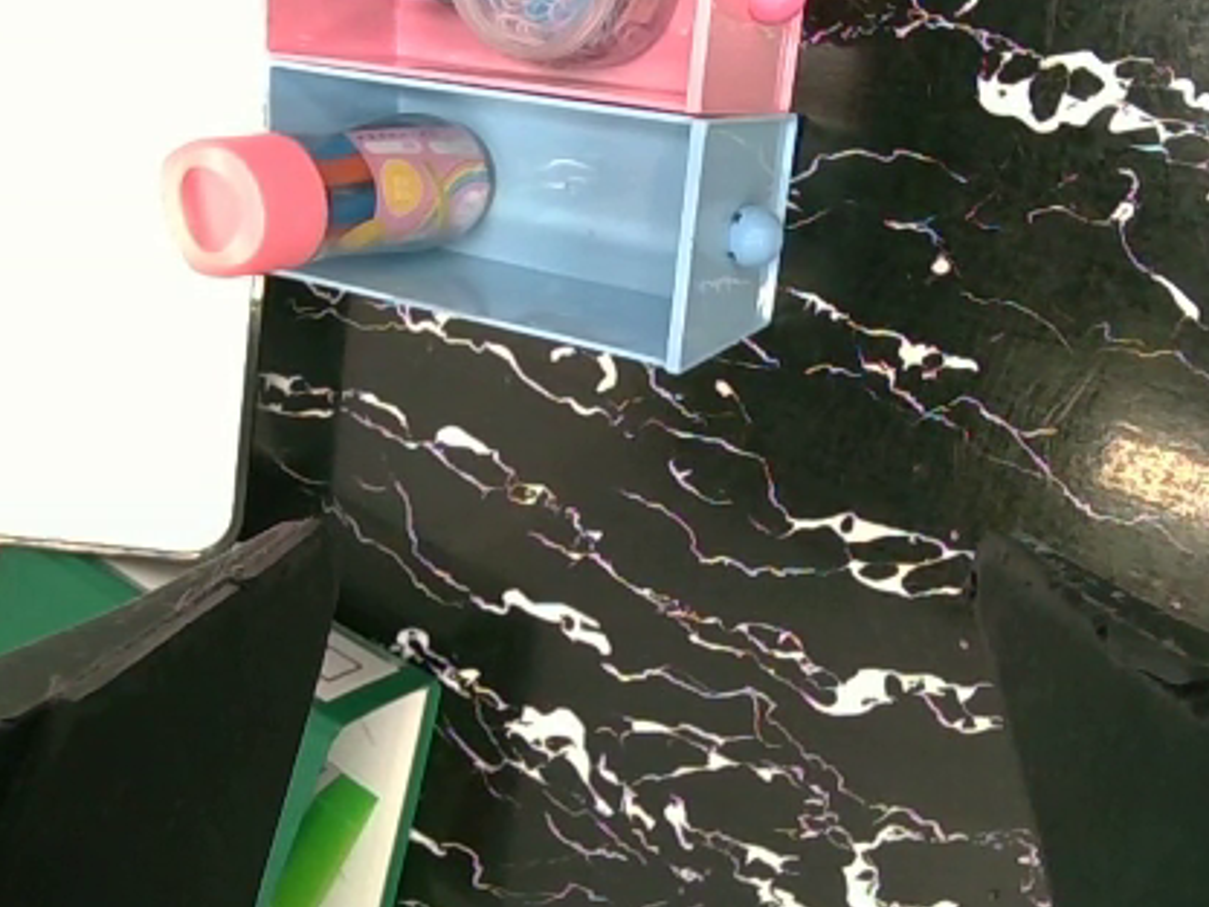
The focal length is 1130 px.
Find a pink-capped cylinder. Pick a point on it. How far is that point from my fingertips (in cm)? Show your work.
Where the fingertips would meet: at (653, 548), depth ≈ 14.9 cm
Pink-capped cylinder: at (253, 204), depth ≈ 32.6 cm
Ahead = object depth − fingertip depth = 32.6 − 14.9 = 17.7 cm
Right of the fingertips ≈ -11.8 cm
Down from the fingertips ≈ -7.6 cm
Distance = √(ahead² + right² + down²) = √(17.7² + (-11.8)² + (-7.6)²) = 22.6 cm
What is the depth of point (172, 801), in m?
0.102
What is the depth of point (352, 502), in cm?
50.3
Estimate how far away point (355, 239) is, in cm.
37.0
